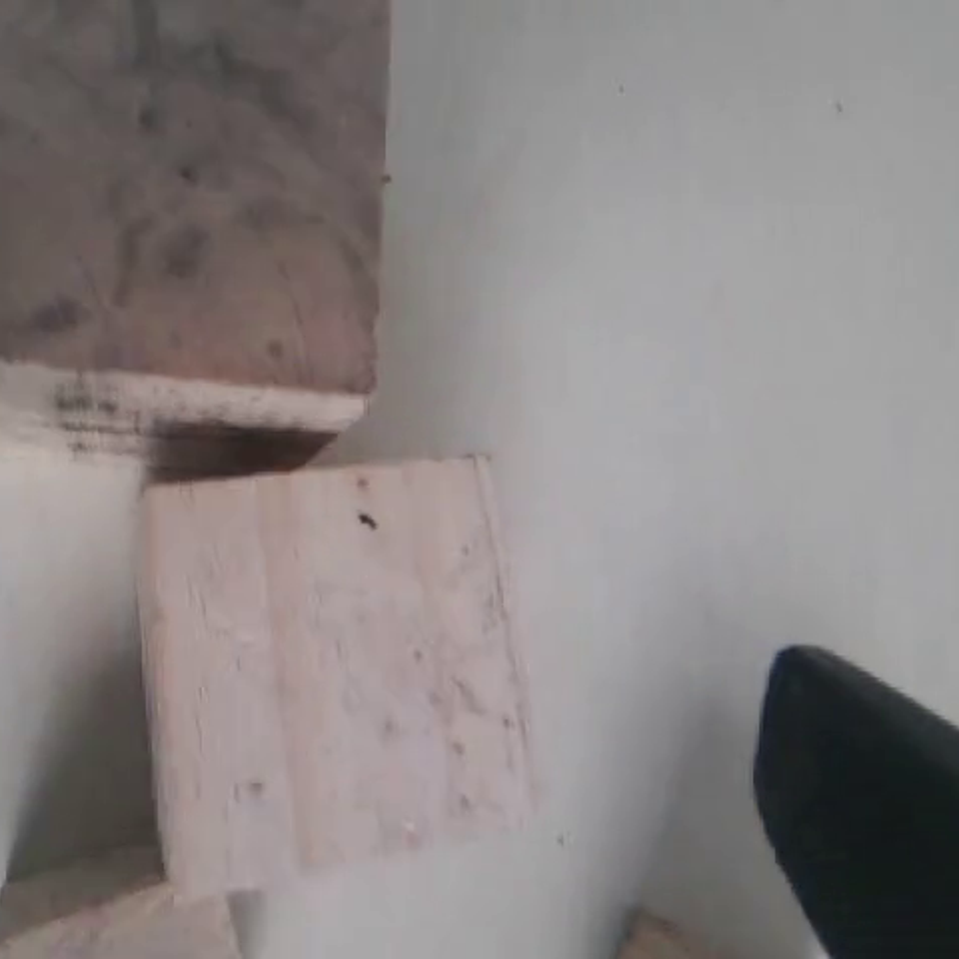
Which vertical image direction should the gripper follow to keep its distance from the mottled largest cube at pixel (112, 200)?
Down
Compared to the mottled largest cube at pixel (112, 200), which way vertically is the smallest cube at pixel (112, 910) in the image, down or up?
Down
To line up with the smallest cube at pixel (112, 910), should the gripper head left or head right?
Left
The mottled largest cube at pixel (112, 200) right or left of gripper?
Left
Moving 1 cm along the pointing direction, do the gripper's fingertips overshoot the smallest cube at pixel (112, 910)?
No
